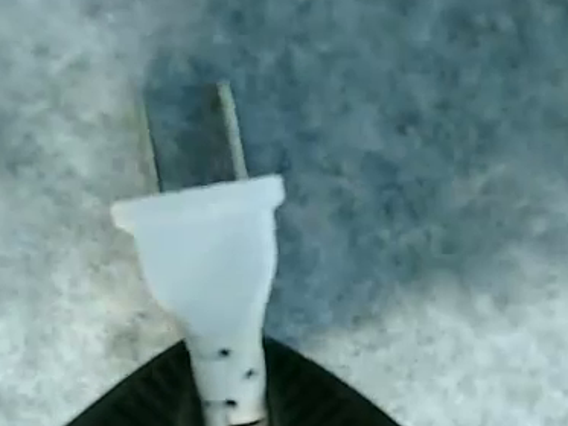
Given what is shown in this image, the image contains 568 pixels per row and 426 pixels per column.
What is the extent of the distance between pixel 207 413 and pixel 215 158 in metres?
0.041

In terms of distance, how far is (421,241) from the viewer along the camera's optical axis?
11.2 cm

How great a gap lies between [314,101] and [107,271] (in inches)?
1.82

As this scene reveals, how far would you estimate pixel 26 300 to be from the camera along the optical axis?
12.1cm

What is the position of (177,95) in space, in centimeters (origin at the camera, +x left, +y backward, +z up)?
(1.6, -10.3, 1.8)

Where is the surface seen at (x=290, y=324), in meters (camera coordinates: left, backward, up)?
(-0.001, -0.121, -0.020)

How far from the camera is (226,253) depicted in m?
0.097

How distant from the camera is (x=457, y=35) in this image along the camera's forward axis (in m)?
0.097

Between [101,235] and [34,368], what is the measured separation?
0.032 metres

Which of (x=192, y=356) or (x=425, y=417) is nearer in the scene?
(x=192, y=356)

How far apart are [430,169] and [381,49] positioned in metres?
0.020

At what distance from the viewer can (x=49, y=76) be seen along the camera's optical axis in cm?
10.3

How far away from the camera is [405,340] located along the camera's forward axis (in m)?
0.121

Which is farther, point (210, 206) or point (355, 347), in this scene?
point (355, 347)

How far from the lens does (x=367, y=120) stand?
10.3cm

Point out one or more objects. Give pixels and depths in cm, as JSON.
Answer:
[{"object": "white plug", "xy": [201, 248], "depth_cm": 9.6}, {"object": "grey mat", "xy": [518, 69], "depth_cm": 9.8}]

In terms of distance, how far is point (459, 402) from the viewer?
0.126 meters
